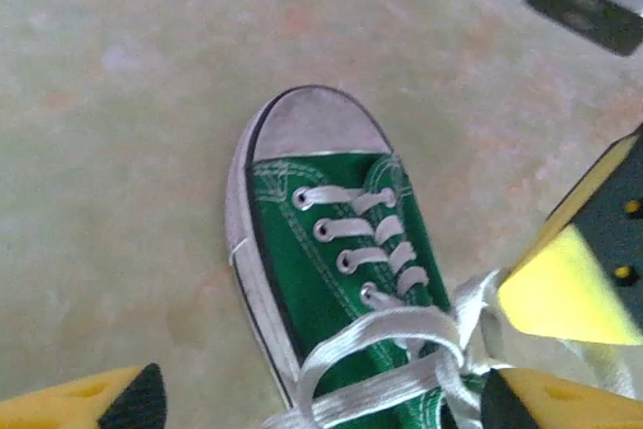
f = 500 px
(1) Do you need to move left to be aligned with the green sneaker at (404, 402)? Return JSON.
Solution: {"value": false}
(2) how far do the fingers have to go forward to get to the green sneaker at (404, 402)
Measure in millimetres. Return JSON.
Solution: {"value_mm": 48}
